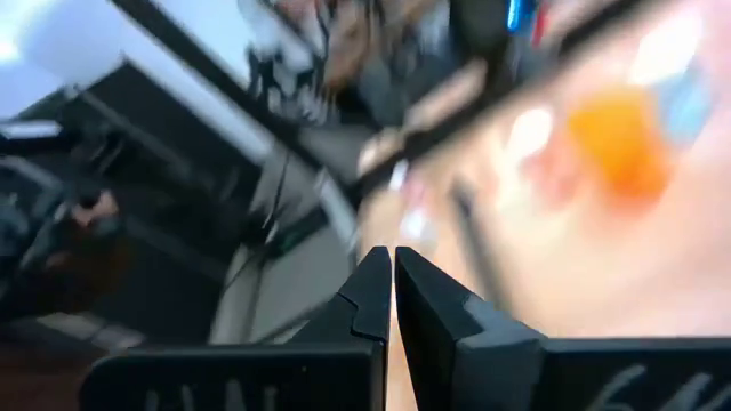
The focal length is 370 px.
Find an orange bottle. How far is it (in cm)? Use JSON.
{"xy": [612, 126], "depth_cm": 20.6}
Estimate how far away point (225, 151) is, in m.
3.921
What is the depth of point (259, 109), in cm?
63.6
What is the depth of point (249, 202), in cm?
381.8
